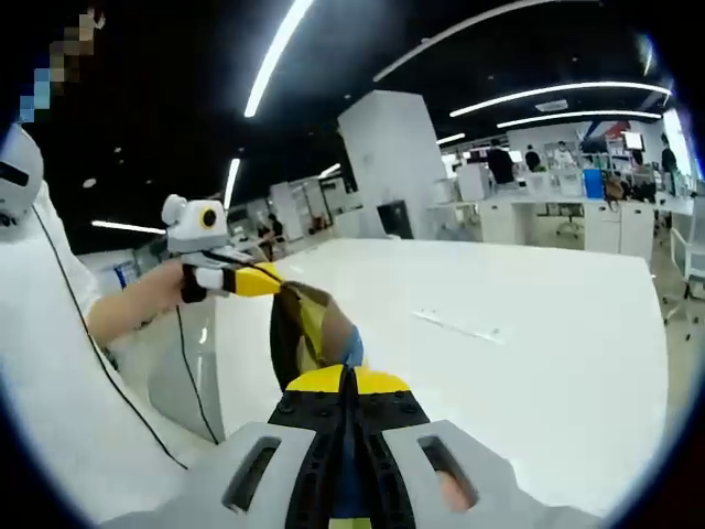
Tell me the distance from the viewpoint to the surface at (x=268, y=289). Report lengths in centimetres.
The camera is 21.5 centimetres from the surface at (x=268, y=289).

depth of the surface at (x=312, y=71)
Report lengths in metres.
Estimated at 2.079 metres.

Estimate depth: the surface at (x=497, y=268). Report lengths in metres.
Approximately 0.720 metres.

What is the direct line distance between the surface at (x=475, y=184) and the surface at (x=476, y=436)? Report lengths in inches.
Looks like 97.8 inches.

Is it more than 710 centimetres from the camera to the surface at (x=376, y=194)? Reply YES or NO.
NO.

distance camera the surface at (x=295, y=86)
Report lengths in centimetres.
Roughly 232.6 centimetres.

